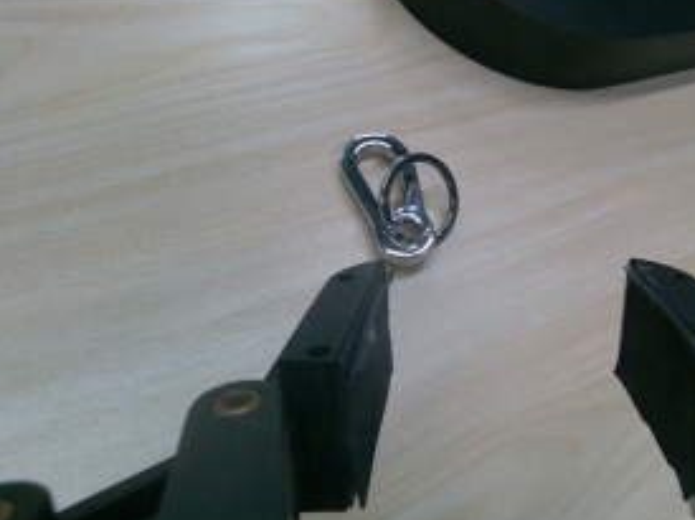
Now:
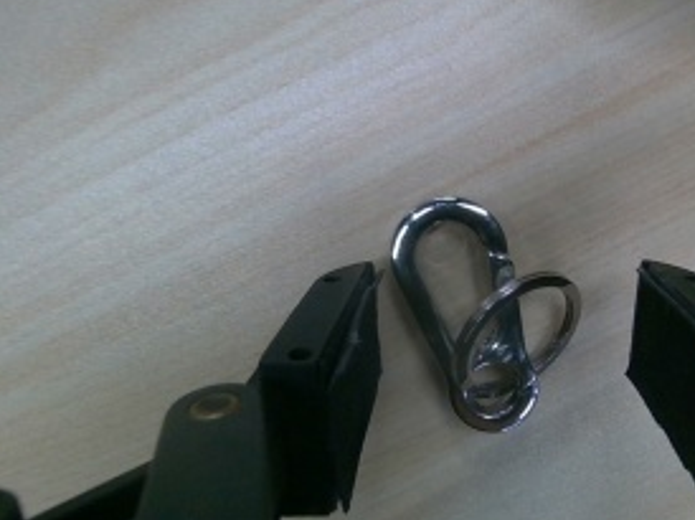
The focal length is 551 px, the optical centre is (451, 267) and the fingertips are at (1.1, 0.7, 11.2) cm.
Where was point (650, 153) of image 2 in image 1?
[492, 141]
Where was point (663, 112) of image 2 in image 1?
[496, 124]
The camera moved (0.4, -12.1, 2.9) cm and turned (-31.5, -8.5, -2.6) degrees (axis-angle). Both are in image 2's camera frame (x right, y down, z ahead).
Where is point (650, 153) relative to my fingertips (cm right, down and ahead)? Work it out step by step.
Match in image 1: (492, 141)
Lens distortion: small
Without the rotation = (492, 141) rotated by (31.5, 8.5, 2.6) degrees = (626, -278)
Disparity in y = -278 − 153 = -431 px
Pixels from centre = -278 − 267 = -545 px
Depth = (focal length × move down − pixels from centre × move ahead) / disparity = (551 × (-12.1) − (-545) × 2.9) / (-431) = (-6667.1 − (-1580.5)) / (-431) = -5086.6 / (-431) = 11.8 cm
Right of the camera = (x − centre x) × depth / focal length = (650 − 451) × 11.8 / 551 = 4.3 cm
Down from the camera = (y − centre y) × depth / focal length = (153 − 267) × 11.8 / 551 = -2.4 cm
Offset = (right, down, depth) − fingertips = (4.3, -2.4, 11.8) − (1.1, 0.7, 11.2) = (3.2, -3.1, 0.6) cm
Between the fingers? no
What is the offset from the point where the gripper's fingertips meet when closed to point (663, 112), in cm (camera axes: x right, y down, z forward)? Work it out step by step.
Match in image 1: (496, 124)
Lens distortion: small
Without the rotation = (496, 124) rotated by (31.5, 8.5, 2.6) degrees = (636, -312)
Disparity in y = -312 − 112 = -424 px
Pixels from centre = -312 − 267 = -579 px
Depth = (focal length × move down − pixels from centre × move ahead) / disparity = (551 × (-12.1) − (-579) × 2.9) / (-424) = (-6667.1 − (-1679.1)) / (-424) = -4988 / (-424) = 11.8 cm
Right of the camera = (x − centre x) × depth / focal length = (663 − 451) × 11.8 / 551 = 4.5 cm
Down from the camera = (y − centre y) × depth / focal length = (112 − 267) × 11.8 / 551 = -3.3 cm
Offset = (right, down, depth) − fingertips = (4.5, -3.3, 11.8) − (1.1, 0.7, 11.2) = (3.4, -4.0, 0.6) cm
Between the fingers? no
